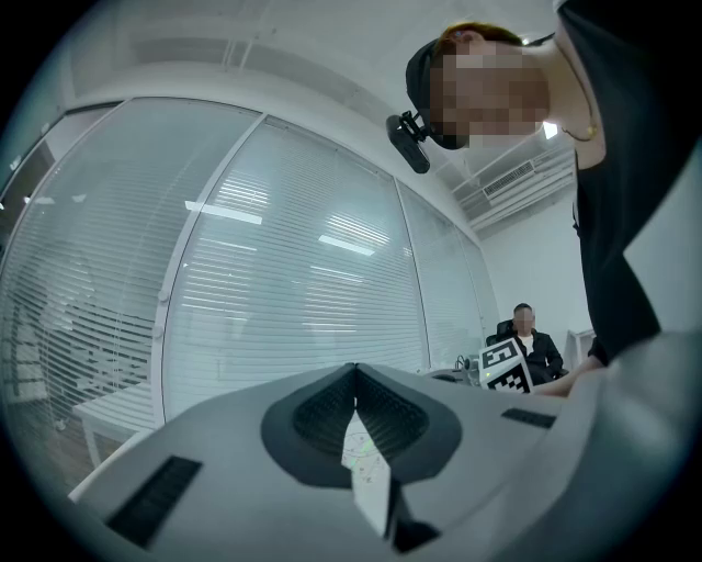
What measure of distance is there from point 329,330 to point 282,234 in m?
0.398

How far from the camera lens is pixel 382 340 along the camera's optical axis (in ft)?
2.261

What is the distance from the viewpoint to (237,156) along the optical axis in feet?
1.788

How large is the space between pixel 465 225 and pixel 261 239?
2.776 metres

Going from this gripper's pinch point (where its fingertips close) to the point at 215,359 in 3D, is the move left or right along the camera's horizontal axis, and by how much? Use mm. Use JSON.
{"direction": "left", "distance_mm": 380}

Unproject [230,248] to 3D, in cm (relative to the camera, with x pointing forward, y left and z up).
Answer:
(46.0, 39.2, 10.1)

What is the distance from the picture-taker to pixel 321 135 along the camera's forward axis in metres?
0.894

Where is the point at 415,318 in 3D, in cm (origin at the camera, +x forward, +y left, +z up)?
(84.9, -33.8, -21.2)

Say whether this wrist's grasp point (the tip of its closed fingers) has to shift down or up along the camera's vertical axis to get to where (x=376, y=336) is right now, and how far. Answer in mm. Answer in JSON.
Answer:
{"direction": "down", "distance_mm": 188}

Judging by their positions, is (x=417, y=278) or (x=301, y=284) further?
(x=417, y=278)

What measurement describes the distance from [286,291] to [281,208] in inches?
13.66

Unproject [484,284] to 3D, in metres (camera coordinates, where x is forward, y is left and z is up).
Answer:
(1.883, -1.771, -0.069)

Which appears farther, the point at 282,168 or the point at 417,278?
the point at 417,278

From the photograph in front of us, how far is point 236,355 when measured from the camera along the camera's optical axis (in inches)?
15.19

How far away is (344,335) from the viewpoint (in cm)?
60.3

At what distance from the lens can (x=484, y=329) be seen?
1456 millimetres

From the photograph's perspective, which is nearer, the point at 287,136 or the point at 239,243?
the point at 239,243

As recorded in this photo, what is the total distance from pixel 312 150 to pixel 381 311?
99.2cm

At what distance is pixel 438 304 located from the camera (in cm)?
101.4

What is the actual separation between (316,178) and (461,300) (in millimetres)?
1406

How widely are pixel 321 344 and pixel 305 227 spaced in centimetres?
45.6

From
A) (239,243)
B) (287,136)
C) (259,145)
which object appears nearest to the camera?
(239,243)

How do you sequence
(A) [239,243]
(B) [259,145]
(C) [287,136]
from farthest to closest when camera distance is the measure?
(C) [287,136] → (B) [259,145] → (A) [239,243]

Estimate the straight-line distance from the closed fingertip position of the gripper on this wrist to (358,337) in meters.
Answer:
0.549

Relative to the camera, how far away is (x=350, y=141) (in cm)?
108.8

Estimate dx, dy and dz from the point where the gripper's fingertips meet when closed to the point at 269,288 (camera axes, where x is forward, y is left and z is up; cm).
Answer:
(39.2, 27.7, 2.6)

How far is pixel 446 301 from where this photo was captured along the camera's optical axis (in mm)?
1103
